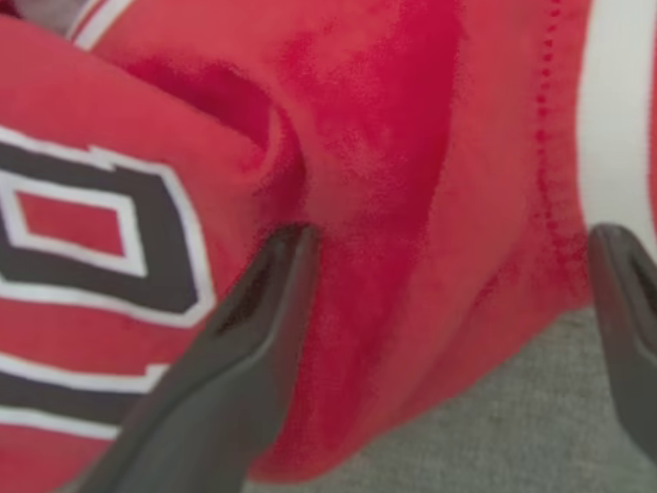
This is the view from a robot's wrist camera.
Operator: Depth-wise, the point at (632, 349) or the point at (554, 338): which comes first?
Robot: the point at (632, 349)
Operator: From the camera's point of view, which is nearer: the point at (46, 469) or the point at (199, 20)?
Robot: the point at (199, 20)
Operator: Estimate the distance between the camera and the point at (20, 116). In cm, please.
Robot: ~9.6cm
